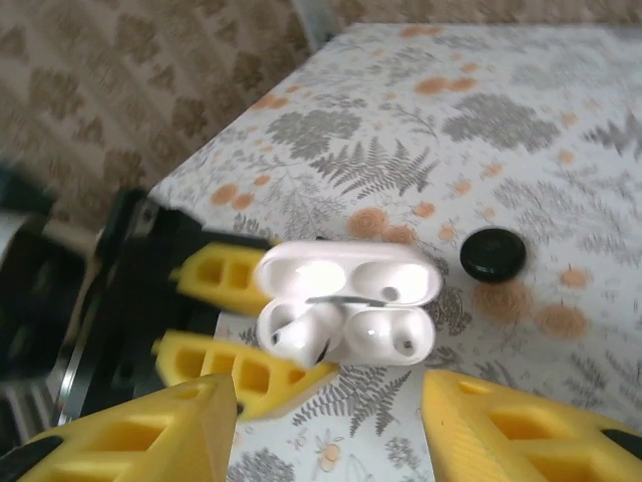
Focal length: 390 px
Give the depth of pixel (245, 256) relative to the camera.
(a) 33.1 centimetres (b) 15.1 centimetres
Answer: b
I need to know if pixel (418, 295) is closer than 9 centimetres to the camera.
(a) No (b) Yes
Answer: a
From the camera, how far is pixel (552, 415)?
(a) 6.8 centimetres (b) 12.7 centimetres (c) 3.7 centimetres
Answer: a
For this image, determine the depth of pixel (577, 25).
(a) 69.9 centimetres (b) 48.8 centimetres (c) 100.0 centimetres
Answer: b
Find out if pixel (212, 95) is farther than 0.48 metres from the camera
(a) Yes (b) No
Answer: a
